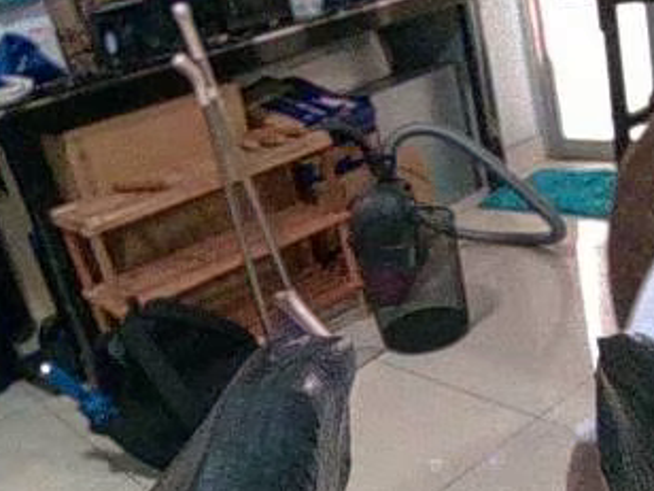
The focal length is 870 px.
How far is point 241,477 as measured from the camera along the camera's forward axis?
67 millimetres

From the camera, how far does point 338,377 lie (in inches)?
3.47

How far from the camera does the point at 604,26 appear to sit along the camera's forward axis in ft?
4.28

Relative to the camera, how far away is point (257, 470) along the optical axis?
0.223ft

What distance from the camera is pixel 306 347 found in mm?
88

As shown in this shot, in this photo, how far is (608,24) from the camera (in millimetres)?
1301

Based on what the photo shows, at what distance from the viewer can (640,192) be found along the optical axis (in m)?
0.82
